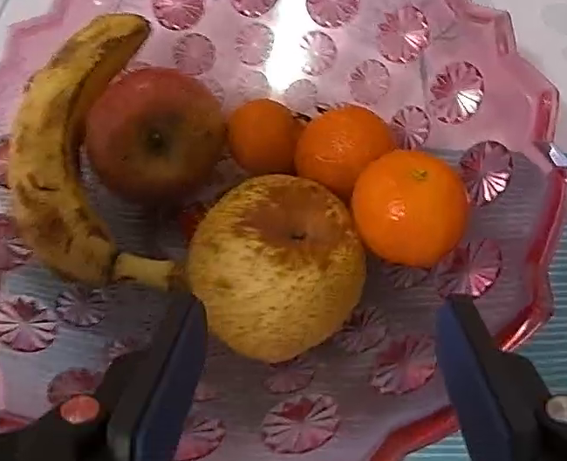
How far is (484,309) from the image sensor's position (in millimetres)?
175

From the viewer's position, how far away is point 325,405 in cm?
18.3

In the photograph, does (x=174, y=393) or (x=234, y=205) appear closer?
(x=174, y=393)

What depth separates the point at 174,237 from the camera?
25.8 cm

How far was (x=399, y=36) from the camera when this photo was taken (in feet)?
0.795

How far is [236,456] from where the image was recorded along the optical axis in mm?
169

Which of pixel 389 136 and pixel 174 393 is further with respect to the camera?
pixel 389 136

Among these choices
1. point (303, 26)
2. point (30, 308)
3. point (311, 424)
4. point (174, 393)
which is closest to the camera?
point (174, 393)

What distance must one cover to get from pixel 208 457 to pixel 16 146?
0.157 m

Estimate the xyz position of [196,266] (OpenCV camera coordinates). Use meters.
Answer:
(-0.031, 0.013, 0.190)

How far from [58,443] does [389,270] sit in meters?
0.169

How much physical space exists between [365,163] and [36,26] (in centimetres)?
18.5

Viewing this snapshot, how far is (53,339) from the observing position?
20.7 centimetres

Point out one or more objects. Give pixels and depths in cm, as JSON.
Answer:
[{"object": "red apple", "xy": [153, 132], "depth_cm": 22.0}, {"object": "plastic fruit tray", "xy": [502, 54], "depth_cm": 20.5}, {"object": "spotted banana", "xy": [56, 142], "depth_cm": 22.3}, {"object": "yellow pear", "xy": [276, 271], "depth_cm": 17.6}]

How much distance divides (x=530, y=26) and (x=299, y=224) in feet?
0.707

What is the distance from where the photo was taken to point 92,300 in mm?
229

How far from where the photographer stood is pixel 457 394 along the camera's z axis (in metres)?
0.101

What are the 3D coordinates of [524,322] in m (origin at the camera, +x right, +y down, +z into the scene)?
(0.076, 0.031, 0.156)
